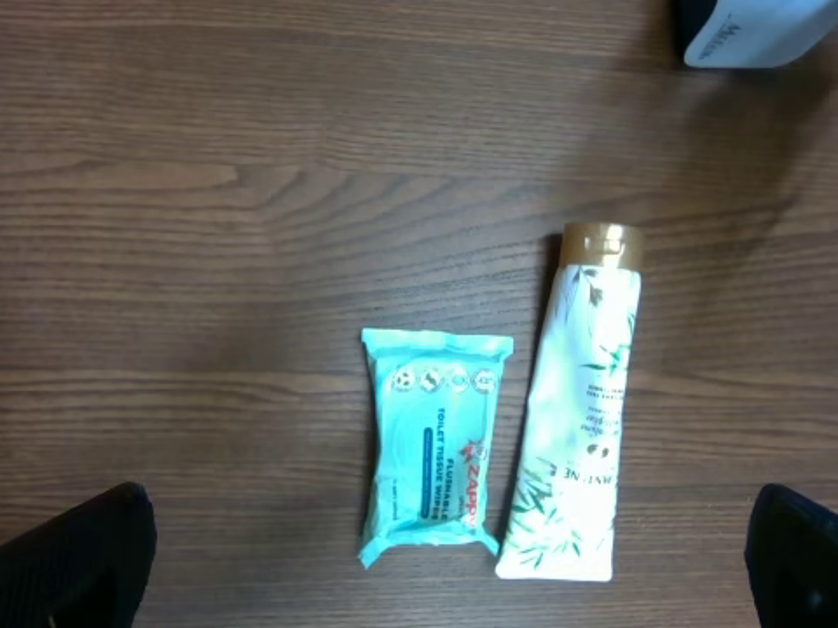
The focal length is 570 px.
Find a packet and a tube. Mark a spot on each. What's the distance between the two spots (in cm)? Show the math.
Packet: at (435, 368), depth ≈ 32.0 cm
Tube: at (564, 499), depth ≈ 31.6 cm
Gap in the image plane ≈ 10.2 cm
Depth gap = 32.0 − 31.6 = 0.4 cm
Distance = √(gap in the image plane² + depth gap²) = √(10.2² + 0.4²) = 10.2 cm
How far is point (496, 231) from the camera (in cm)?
35.7
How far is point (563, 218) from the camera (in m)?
0.365
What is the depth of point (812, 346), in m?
0.383
